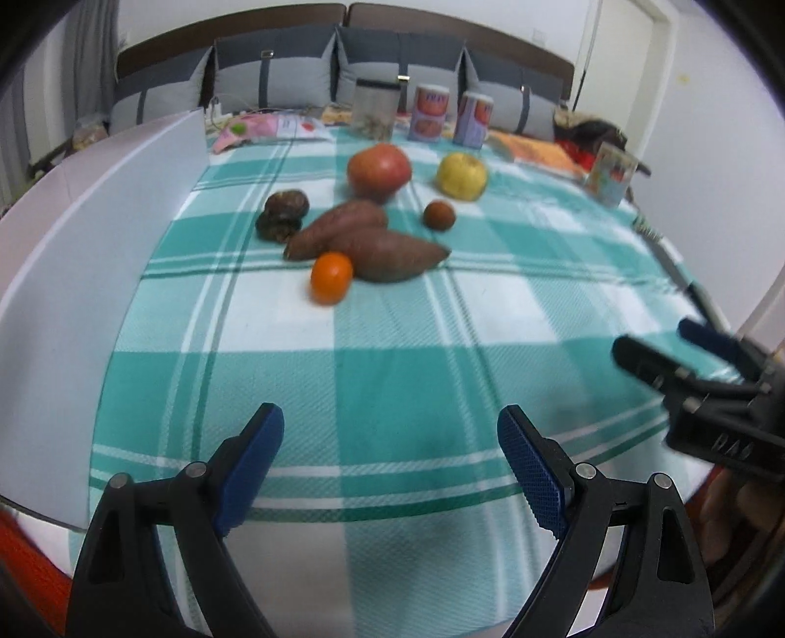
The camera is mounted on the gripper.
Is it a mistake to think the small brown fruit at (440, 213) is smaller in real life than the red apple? No
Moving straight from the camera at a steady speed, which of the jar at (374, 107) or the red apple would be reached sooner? The red apple
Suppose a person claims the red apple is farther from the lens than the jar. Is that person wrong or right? Wrong
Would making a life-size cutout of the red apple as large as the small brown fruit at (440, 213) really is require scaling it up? No
